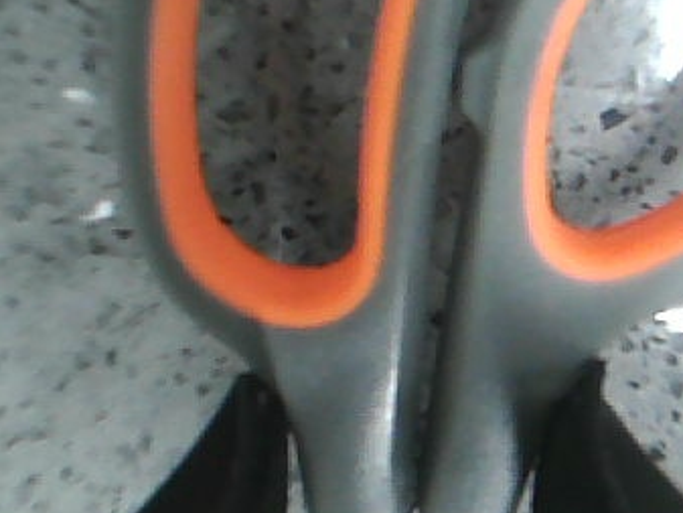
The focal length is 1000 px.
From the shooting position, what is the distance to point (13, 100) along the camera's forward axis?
0.14 m

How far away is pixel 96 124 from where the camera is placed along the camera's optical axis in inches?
5.40

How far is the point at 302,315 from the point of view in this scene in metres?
0.11

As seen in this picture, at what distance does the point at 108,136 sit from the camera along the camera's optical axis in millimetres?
137

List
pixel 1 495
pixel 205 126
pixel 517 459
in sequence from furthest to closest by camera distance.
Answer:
pixel 1 495
pixel 205 126
pixel 517 459

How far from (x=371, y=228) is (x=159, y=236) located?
0.91 inches

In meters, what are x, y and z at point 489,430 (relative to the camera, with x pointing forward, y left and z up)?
(0.110, -0.016, -0.019)

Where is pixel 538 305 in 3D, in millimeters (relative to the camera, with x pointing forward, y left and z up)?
(105, -21, -5)

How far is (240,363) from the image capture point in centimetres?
14.6

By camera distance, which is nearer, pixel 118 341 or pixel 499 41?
pixel 499 41

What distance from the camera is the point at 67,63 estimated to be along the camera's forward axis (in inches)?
5.30

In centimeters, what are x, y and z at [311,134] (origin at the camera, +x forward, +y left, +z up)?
(13.3, 0.4, 1.6)

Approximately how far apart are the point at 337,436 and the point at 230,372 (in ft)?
0.13

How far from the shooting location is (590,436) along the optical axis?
0.10 m

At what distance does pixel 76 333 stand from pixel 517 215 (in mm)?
74

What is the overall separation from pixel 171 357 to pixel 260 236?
2.3 cm

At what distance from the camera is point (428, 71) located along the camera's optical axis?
97mm

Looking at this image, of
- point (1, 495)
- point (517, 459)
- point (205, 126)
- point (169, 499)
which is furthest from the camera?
point (1, 495)

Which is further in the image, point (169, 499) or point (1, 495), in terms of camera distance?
point (1, 495)

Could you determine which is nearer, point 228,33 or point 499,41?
point 499,41

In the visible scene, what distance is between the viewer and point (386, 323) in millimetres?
106

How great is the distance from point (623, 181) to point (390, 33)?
1.86 inches
